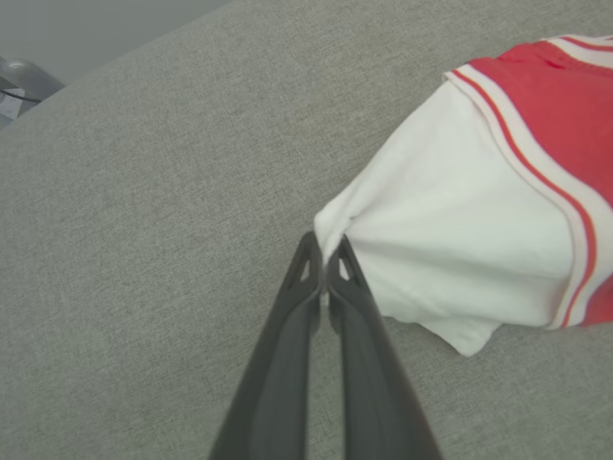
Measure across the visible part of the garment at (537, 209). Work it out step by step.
Physical span ≈ 14.9 cm
Endpoints: (505, 53), (561, 326)
Span in pixels = √((561 − 505)² + (326 − 53)²) = 279 px
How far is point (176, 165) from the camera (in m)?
0.203
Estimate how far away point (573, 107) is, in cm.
14.9
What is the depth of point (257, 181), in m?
0.192
